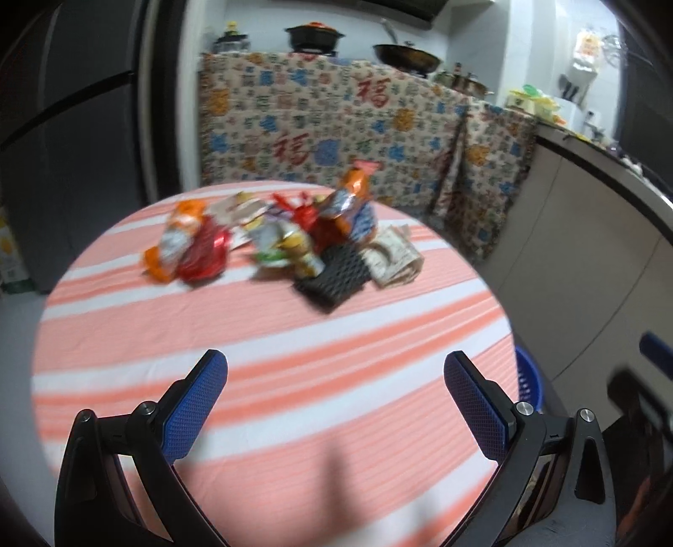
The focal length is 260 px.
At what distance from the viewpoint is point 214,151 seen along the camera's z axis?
2.133ft

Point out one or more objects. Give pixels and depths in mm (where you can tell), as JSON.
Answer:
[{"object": "crumpled paper bag", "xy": [391, 261], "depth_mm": 337}, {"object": "black mesh sleeve", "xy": [337, 282]}, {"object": "round striped table", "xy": [253, 379], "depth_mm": 221}, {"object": "orange-blue snack bag", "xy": [349, 206]}]

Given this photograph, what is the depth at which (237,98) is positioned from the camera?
570 millimetres

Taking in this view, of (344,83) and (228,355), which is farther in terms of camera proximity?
(344,83)

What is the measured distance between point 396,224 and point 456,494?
453 millimetres

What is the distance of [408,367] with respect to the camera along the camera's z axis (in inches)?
9.84

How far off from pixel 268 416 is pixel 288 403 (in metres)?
0.021

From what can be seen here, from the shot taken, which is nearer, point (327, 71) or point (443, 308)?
point (443, 308)

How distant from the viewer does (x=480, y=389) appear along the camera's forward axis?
0.258 feet

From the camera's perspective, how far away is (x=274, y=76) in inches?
22.26

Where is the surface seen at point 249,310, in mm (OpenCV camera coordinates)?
(-90, 26, 283)

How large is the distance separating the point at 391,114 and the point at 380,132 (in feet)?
0.257

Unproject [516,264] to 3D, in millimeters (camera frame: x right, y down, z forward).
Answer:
(688, -83, 811)

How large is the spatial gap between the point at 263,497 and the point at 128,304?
0.850 ft

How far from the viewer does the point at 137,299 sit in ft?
0.851

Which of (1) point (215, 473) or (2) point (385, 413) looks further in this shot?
(2) point (385, 413)

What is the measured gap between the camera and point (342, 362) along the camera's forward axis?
0.814ft

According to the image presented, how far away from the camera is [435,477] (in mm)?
164
